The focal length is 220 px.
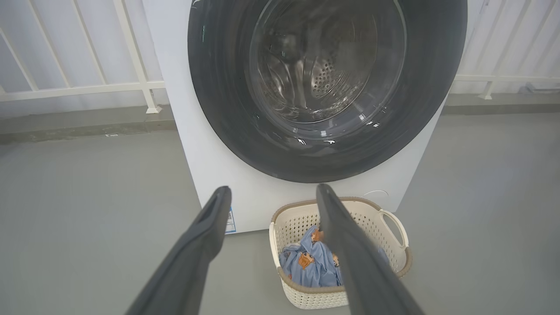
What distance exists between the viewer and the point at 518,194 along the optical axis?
0.752 metres

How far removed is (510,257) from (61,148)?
1789 millimetres

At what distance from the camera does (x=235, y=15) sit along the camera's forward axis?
315mm

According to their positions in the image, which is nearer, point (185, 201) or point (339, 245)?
point (339, 245)

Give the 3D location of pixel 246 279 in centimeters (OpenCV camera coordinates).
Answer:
(-7.6, 29.7, 51.7)

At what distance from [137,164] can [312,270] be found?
82.8cm

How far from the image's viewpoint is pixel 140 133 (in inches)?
45.33

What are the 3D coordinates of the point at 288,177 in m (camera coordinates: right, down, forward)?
(0.021, 0.051, 0.480)

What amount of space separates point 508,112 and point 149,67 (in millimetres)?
2142

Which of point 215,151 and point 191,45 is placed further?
point 215,151

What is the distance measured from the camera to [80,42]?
919 millimetres

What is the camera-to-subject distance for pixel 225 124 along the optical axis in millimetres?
398

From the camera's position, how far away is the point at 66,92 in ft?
3.346

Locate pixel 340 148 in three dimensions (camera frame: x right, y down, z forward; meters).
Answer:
(0.135, -0.013, 0.472)

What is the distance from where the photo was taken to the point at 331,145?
0.474 m

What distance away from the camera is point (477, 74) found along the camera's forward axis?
1.346 m

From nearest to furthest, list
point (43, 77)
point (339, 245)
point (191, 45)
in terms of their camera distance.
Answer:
point (339, 245) < point (191, 45) < point (43, 77)

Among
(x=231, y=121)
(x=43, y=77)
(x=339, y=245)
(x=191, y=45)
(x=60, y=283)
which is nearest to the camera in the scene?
(x=339, y=245)

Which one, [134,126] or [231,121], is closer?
[231,121]

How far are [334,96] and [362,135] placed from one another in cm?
10.5

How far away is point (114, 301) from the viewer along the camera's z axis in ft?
1.538

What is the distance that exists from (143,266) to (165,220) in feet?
0.474

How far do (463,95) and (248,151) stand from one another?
1766 mm
